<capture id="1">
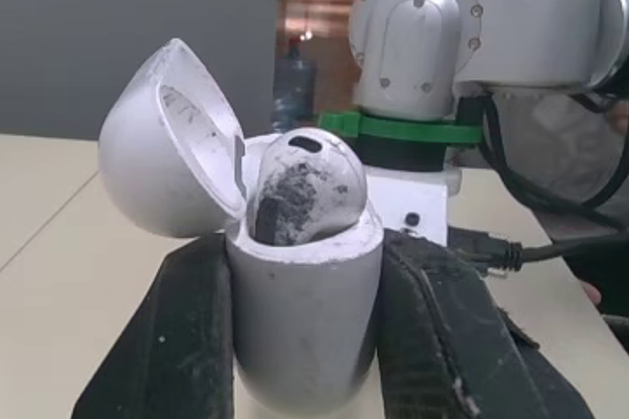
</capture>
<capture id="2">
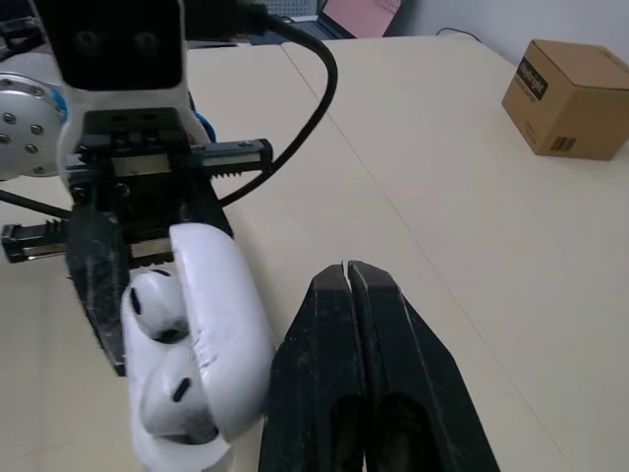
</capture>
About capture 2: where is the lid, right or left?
right
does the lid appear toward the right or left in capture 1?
left
